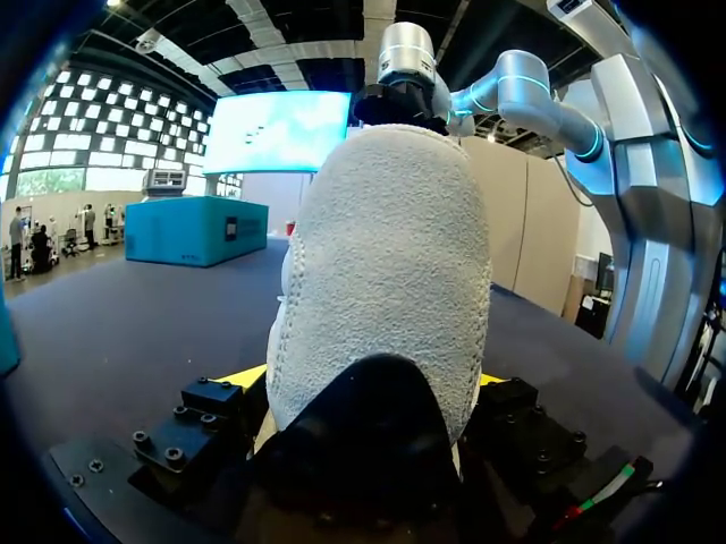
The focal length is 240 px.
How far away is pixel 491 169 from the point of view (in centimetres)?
194.1

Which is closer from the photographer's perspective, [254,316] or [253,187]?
[254,316]

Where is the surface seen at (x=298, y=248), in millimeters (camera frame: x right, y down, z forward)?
(-16, -8, 62)

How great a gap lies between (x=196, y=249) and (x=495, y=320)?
1.734 feet

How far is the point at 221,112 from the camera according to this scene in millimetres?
1235

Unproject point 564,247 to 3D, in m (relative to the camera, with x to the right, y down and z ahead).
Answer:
(2.290, -0.335, 1.970)

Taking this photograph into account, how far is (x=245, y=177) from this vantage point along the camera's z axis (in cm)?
233.2

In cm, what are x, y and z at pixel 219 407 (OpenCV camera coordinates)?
(-4.4, 4.1, 5.7)

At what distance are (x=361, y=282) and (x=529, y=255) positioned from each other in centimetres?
270.4

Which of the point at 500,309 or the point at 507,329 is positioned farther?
the point at 500,309

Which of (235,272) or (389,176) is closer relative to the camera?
(389,176)

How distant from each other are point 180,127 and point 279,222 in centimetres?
434.7

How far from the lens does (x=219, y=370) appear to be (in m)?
0.135

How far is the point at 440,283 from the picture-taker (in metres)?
0.056

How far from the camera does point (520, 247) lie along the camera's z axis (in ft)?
6.833

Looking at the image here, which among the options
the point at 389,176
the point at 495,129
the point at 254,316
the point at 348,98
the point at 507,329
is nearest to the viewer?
the point at 389,176

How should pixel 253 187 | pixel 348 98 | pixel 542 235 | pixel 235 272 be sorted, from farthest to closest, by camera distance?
pixel 253 187
pixel 542 235
pixel 348 98
pixel 235 272

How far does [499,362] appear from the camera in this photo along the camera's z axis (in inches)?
7.03

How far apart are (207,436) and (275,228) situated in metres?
2.622

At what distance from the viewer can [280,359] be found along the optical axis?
0.201 ft

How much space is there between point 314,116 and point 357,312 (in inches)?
68.45

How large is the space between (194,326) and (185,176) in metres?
3.473

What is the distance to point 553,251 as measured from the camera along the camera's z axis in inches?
79.24
